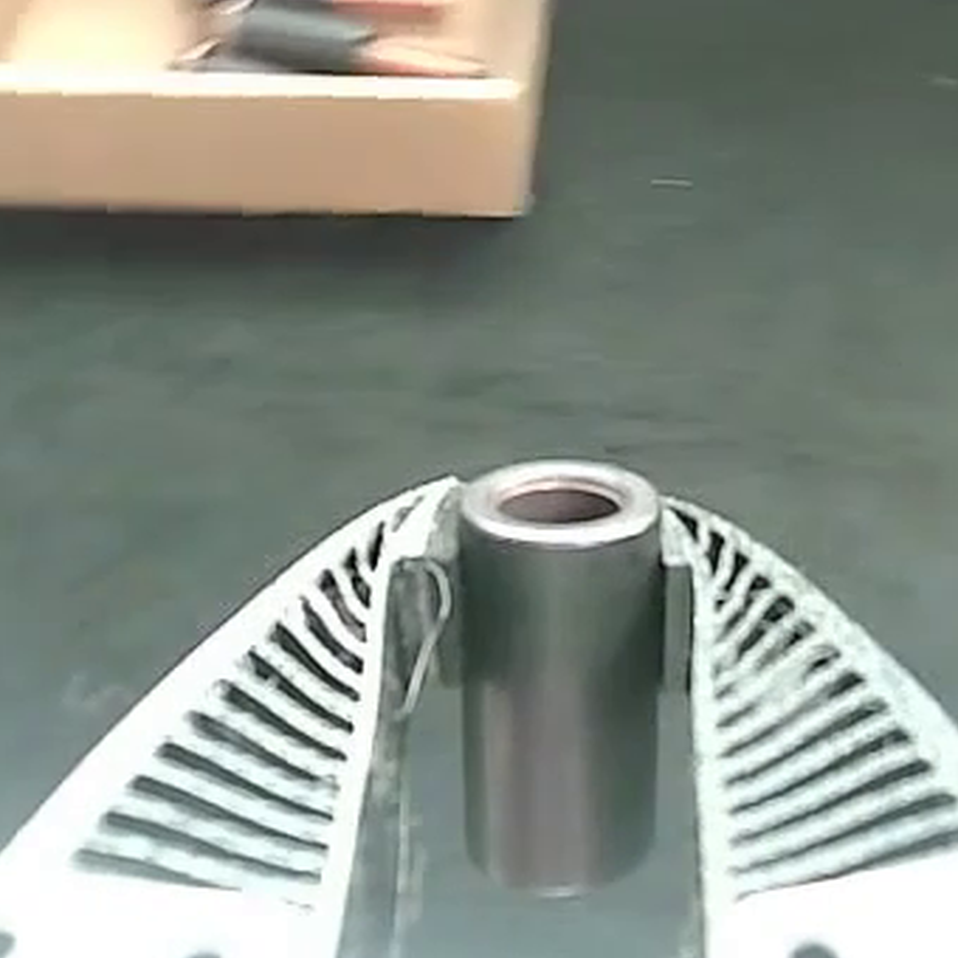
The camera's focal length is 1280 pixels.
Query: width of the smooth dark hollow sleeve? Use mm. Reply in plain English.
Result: Side to side, the width of the smooth dark hollow sleeve is about 20 mm.
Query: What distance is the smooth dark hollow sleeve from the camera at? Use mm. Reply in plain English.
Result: The distance from the camera to the smooth dark hollow sleeve comes out to 121 mm.
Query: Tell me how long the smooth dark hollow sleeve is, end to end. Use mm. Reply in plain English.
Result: At its longest, the smooth dark hollow sleeve measures roughly 42 mm.
